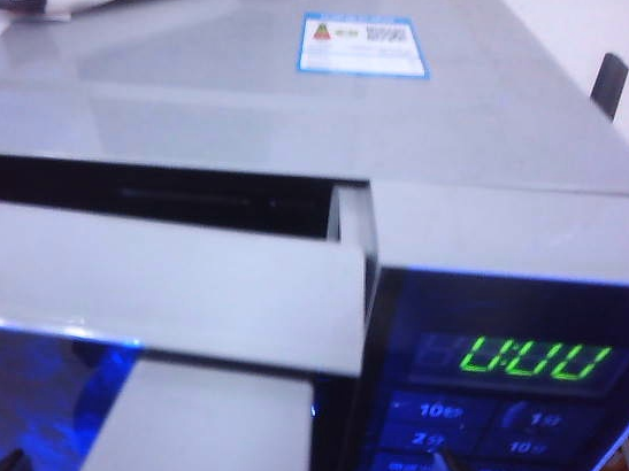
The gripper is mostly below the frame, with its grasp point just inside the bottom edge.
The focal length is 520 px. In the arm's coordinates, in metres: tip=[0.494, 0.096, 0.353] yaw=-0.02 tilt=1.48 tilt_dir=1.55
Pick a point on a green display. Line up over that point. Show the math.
Green display: pixel (537, 360)
Where the gripper would land: (231, 454)
Offset right in the picture ≈ 0.068 m
Offset up in the picture ≈ 0.031 m
Picture right, in the arm's axes = (cos(yaw), sin(yaw)) = (cos(-0.02), sin(-0.02)) = (1.000, -0.020)
Picture up, in the arm's axes = (-sin(yaw), cos(yaw)) = (0.020, 1.000)
Move = offset right · picture right + offset up · picture up = 0.068 · (1.000, -0.020) + 0.031 · (0.020, 1.000) = (0.069, 0.030) m
Target = tip + move = (0.494, 0.096) + (0.069, 0.030) = (0.563, 0.126) m
Length of the move = √(0.069² + 0.030²) = 0.075 m
Lined up to begin with (within 0.02 m)? 0.075 ≥ 0.02, so no
